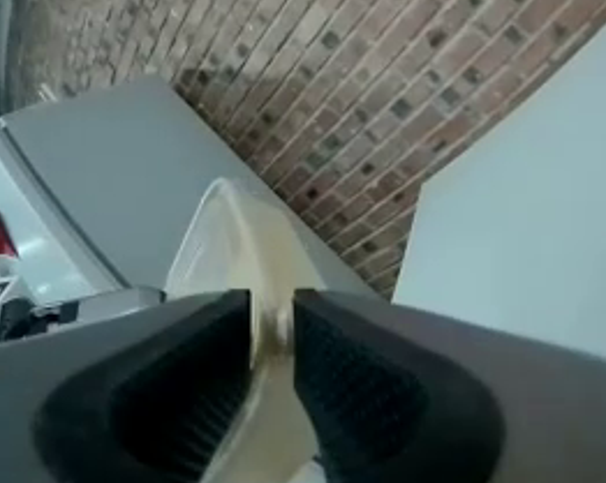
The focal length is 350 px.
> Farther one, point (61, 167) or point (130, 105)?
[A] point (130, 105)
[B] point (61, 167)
A
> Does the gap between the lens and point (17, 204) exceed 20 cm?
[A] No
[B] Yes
B
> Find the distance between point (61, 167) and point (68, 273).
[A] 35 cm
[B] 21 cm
B
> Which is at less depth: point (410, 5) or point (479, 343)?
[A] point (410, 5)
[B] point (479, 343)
B
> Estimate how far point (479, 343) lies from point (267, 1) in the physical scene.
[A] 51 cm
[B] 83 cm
B
